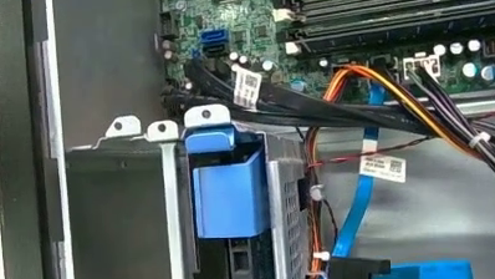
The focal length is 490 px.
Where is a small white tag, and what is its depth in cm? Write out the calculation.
Pixel: (378, 167)
Opposite edges: (361, 163), (404, 171)
Span in pixels = sqrt((404 - 361)^2 + (171 - 163)^2) = 44 px
Actual span ≈ 2.4 cm
Distance = focal length * actual span / span in pixels = 490 * 2.4 / 44 = 26.7 cm
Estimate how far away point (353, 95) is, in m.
0.286
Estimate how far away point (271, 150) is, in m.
0.197
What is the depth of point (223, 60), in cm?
32.9
